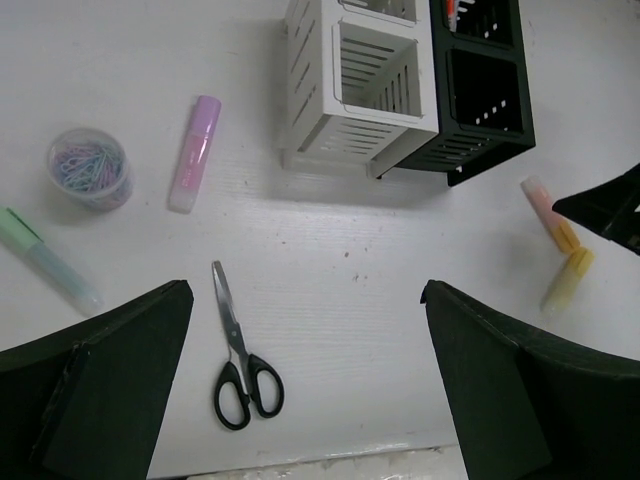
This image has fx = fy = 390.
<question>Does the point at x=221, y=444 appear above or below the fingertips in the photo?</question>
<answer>In the photo, the point at x=221, y=444 is below the fingertips.</answer>
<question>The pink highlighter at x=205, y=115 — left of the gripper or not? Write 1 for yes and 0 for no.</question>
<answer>1</answer>
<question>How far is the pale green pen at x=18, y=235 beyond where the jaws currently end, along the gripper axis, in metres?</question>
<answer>Estimated 0.128 metres.</answer>
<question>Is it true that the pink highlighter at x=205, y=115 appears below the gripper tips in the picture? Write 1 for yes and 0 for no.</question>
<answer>0.</answer>
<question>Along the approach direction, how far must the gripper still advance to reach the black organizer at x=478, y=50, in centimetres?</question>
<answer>I'd say 29.0 centimetres.</answer>
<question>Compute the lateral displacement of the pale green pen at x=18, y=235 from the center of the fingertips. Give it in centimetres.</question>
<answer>Around 24.6 centimetres to the left.</answer>
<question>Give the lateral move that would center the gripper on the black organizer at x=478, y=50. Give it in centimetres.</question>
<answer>Roughly 15.3 centimetres to the right for the black organizer at x=478, y=50.</answer>
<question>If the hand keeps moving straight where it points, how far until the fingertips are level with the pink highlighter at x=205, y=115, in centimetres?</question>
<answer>I'd say 26.4 centimetres.</answer>
